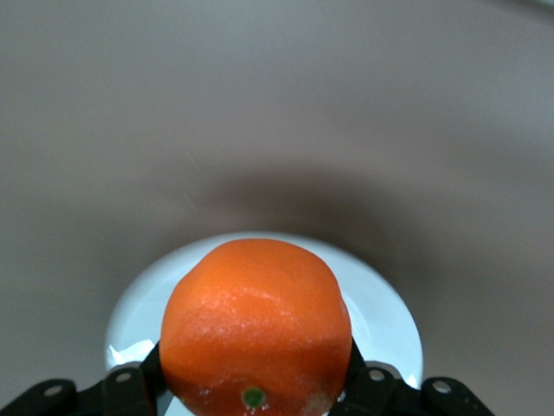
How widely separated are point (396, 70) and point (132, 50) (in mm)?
161

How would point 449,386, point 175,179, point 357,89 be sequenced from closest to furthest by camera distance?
point 449,386 → point 357,89 → point 175,179

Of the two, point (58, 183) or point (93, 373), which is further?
point (93, 373)

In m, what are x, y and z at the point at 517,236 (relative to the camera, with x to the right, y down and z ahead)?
(0.174, 0.018, 0.244)

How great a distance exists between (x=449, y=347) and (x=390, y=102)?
0.208m

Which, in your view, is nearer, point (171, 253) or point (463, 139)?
point (463, 139)

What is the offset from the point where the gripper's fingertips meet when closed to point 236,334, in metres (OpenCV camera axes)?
(-0.004, -0.023, -0.056)

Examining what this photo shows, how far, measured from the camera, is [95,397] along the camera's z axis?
10.7cm

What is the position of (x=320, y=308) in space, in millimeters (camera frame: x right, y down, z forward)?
(14, 33, 114)

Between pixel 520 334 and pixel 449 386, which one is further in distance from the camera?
pixel 520 334

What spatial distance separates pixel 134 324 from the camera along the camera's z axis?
237 millimetres

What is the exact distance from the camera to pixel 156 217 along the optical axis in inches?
9.40

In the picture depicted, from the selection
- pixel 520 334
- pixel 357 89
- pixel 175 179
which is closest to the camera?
pixel 357 89

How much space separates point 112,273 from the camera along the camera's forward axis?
0.254 meters

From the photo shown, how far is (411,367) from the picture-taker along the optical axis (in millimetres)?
247

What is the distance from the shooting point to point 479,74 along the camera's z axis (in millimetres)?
205

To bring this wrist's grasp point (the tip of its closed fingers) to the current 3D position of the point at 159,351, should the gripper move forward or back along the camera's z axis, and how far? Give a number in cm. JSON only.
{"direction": "back", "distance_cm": 3.4}

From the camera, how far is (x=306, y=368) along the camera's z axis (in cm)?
10.9

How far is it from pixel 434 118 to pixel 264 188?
0.120 meters

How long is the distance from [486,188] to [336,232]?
10.8 centimetres

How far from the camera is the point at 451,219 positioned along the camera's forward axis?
239 millimetres

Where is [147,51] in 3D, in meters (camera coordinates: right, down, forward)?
(-0.080, -0.097, 0.201)

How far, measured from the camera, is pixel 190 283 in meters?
0.120

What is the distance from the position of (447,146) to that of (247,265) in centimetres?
17.3

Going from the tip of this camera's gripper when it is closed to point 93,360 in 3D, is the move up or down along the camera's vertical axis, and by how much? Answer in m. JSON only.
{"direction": "down", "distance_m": 0.065}

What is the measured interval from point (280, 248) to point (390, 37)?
0.152 meters

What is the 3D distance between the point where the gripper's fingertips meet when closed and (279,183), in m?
0.105
